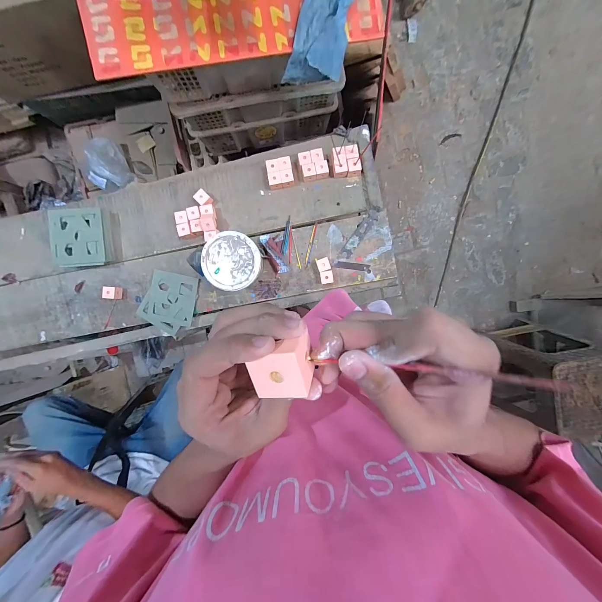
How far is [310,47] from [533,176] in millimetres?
1368

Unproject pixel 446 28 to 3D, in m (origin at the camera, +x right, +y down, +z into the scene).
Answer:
(0.700, -1.310, 1.237)

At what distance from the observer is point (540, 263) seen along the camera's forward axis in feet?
4.366

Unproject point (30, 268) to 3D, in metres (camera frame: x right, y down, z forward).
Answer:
(-0.786, -0.093, 0.746)

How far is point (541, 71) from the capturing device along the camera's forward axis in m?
1.285

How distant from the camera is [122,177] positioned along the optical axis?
1003 millimetres

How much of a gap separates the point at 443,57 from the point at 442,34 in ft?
0.325

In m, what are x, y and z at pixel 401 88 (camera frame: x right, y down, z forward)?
(0.475, -1.002, 1.210)

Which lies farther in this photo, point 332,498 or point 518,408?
point 518,408

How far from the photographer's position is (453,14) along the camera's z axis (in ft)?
4.028

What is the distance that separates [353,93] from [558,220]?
3.947ft

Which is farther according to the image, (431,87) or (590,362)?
(431,87)

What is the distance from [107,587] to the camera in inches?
8.32

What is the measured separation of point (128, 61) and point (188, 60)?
12.3cm

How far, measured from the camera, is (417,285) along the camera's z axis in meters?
1.344

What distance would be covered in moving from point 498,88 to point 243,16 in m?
1.389

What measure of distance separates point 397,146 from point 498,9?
0.779 metres

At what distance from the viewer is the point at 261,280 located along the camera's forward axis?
692 mm

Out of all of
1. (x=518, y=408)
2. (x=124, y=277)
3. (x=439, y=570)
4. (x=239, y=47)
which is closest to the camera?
(x=439, y=570)

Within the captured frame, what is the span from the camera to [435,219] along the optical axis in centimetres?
133.6

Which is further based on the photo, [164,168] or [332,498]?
[164,168]

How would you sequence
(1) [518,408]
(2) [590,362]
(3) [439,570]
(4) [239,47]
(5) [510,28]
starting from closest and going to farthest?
1. (3) [439,570]
2. (4) [239,47]
3. (2) [590,362]
4. (1) [518,408]
5. (5) [510,28]

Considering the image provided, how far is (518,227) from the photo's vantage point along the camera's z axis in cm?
131.5
